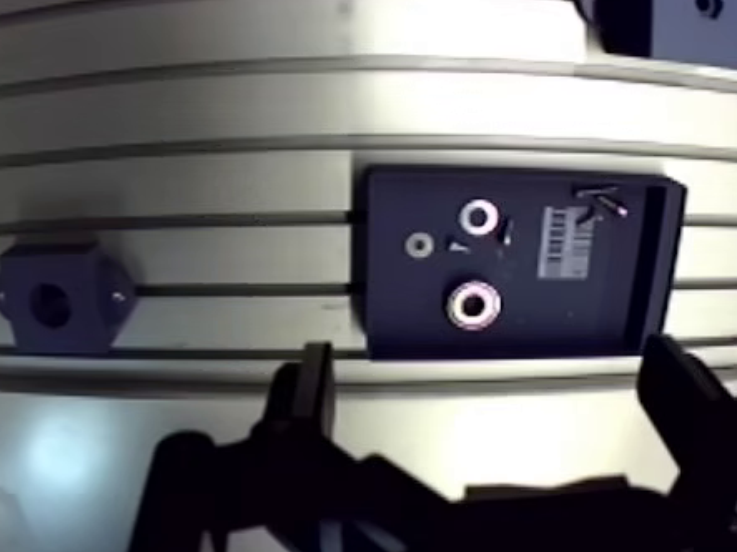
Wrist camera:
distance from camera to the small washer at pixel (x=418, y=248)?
41.5 cm.
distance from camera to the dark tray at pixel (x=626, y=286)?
42.9 cm.
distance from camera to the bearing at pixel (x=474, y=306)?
43.0 cm.
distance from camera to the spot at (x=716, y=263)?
43.0 cm.
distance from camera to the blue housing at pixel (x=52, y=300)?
42.0 cm.
